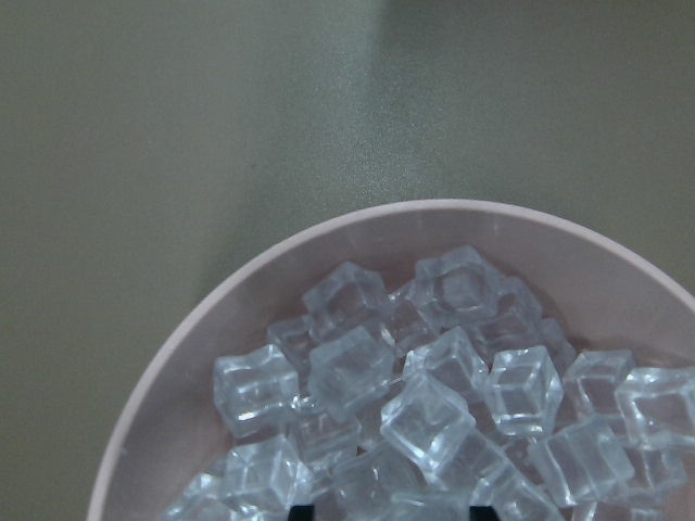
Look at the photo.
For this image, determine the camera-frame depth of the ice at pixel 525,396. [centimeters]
The ice at pixel 525,396 sits about 18 cm away.
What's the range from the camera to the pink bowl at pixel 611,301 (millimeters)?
That's 169 mm.
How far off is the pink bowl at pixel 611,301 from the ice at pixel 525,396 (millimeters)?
About 44 mm, straight-line.
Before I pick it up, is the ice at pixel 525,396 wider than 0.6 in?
Yes.
